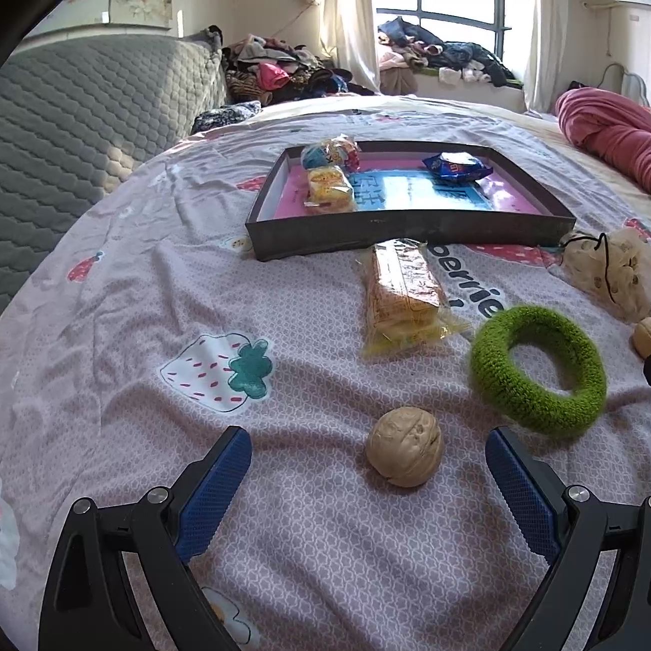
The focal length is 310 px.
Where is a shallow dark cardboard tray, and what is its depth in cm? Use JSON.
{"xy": [411, 232], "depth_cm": 23.8}
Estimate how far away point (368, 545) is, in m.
0.097
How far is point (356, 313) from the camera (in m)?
0.188
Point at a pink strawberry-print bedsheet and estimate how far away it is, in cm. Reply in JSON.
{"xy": [125, 311], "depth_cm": 19.0}
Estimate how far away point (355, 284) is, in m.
0.209
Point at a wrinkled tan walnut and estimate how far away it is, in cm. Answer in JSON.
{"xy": [404, 453], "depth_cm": 11.1}
